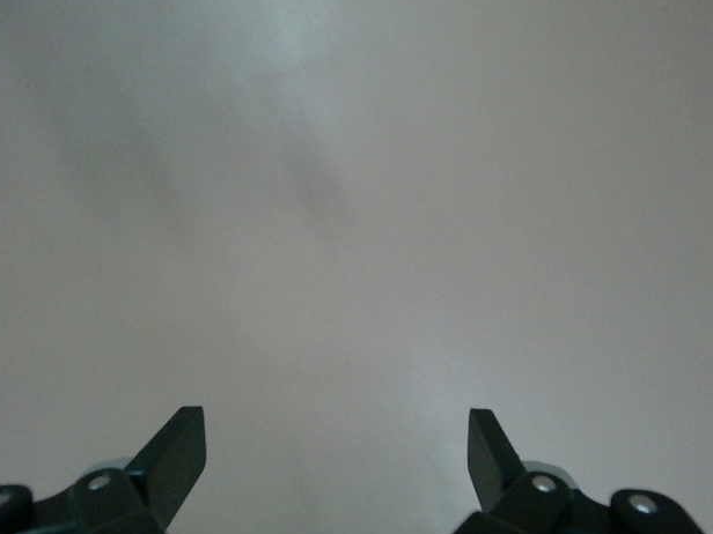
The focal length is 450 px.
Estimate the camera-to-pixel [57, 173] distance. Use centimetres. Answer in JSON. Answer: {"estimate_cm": 30.0}
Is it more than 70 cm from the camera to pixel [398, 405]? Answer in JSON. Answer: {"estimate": false}
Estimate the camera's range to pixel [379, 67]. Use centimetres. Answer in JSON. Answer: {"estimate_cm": 30.6}
